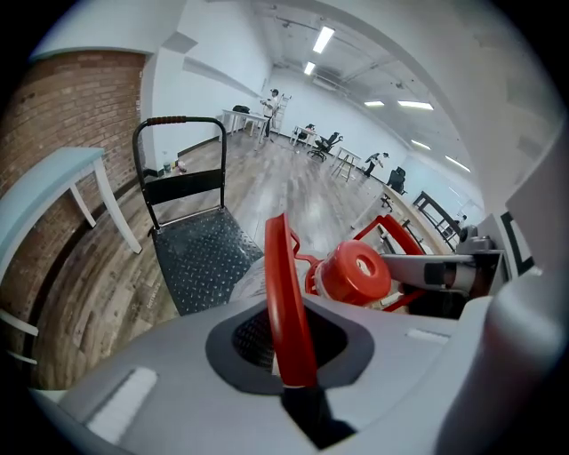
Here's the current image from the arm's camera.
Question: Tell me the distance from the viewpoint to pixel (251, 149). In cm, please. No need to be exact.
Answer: 276 cm.

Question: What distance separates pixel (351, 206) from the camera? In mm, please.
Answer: 2368 mm.

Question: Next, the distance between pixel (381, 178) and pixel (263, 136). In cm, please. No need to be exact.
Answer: 599 cm.

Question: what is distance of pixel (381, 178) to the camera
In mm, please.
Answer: 5730 mm.

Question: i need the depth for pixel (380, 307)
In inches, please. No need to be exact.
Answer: 40 in.

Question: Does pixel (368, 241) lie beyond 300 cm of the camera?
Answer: No.

